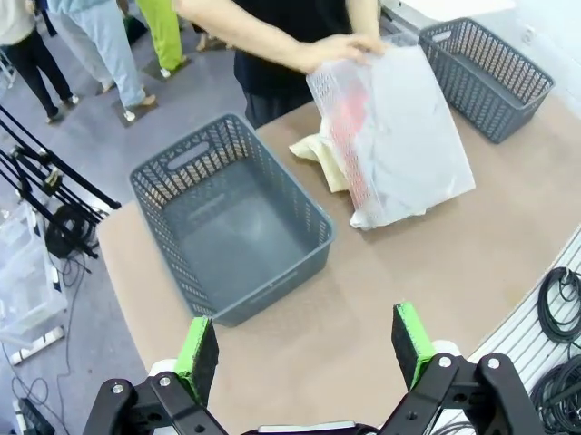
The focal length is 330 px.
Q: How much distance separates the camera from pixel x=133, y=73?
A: 178cm
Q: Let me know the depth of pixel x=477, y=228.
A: 53cm
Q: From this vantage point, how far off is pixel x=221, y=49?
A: 228cm
